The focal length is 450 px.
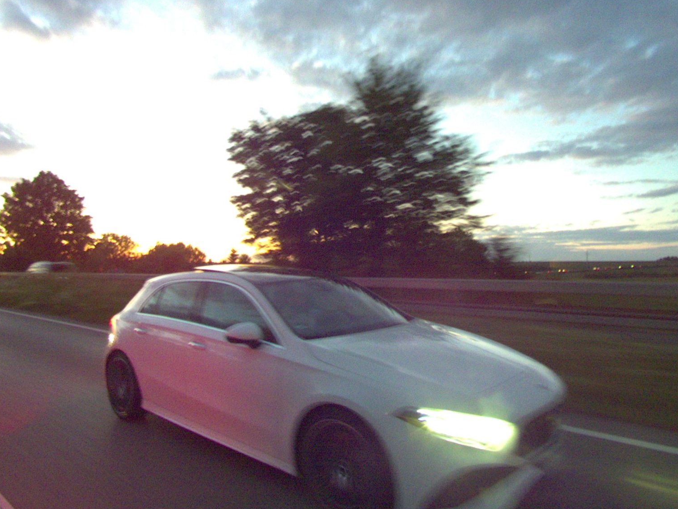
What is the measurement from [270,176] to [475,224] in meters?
13.1

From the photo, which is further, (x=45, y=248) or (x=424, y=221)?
(x=45, y=248)

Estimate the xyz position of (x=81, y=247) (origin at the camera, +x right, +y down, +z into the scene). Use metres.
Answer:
(-32.09, -0.89, 54.60)

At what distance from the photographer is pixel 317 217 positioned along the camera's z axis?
25251 mm

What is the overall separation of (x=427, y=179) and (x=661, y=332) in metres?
16.1

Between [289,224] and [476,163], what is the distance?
10641 mm

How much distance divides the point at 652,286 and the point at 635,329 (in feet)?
2.10

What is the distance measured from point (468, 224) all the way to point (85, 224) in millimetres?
54348

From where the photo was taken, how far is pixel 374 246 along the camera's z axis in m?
23.9

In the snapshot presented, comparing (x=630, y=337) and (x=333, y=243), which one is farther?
(x=333, y=243)

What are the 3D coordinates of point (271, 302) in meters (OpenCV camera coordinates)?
(-0.73, 0.51, 4.84)

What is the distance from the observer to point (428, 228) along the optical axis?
68.5 feet

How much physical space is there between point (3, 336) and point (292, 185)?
21.0m

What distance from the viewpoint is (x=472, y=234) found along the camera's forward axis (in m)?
23.2

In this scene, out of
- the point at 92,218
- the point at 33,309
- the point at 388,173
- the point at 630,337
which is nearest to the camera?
the point at 630,337

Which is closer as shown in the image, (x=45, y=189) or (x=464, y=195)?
(x=464, y=195)

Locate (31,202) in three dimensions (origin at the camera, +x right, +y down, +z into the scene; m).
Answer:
(-36.80, -6.06, 52.21)

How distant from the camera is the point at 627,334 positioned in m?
5.96

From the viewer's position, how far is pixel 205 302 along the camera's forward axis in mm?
5300

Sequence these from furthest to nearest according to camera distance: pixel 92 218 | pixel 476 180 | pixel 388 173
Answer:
1. pixel 92 218
2. pixel 388 173
3. pixel 476 180

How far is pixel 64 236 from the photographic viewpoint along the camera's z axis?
174 ft

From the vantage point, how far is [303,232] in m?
26.2

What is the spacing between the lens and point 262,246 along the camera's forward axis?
101 ft
